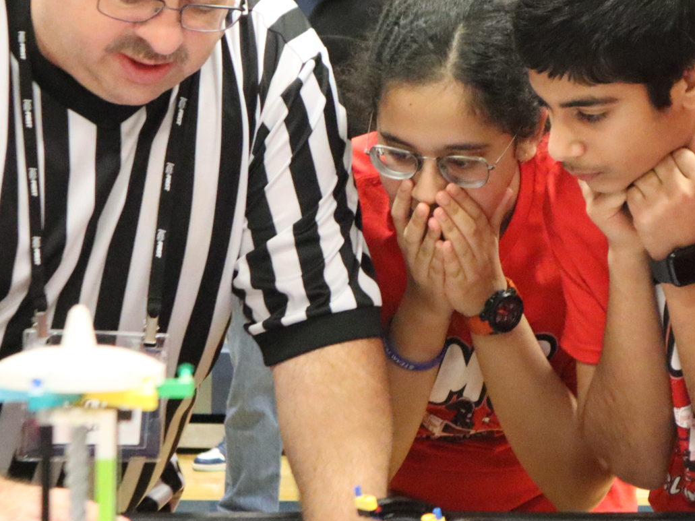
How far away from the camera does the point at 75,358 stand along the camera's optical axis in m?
0.81

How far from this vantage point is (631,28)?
1.70 meters

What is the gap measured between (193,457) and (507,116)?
144 inches

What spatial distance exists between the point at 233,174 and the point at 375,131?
0.25m

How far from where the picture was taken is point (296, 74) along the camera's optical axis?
6.62ft

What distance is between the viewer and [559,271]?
82.4 inches

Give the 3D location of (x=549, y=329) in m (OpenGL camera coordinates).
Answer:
(0.28, -0.09, -2.12)

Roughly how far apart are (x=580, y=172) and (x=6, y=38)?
684 mm

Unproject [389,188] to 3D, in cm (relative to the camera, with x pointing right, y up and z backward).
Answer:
(6, 10, -209)

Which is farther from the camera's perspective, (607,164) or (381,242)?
(381,242)

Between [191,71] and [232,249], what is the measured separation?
29cm

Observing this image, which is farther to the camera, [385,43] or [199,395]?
[199,395]

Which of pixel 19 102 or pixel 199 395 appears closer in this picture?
pixel 19 102

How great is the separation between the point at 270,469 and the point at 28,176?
2299 mm

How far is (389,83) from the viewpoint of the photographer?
197 centimetres

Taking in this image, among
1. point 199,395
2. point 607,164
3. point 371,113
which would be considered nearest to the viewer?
point 607,164

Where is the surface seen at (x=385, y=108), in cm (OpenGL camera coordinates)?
(5, 19, -197)

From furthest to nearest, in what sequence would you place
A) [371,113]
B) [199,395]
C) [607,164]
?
[199,395]
[371,113]
[607,164]

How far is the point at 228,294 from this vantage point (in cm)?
205

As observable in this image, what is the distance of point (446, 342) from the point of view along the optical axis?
2120 mm

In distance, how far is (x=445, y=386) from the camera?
7.03 feet

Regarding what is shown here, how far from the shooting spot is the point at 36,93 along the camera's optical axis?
1.86m

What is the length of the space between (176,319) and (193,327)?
1.2 inches
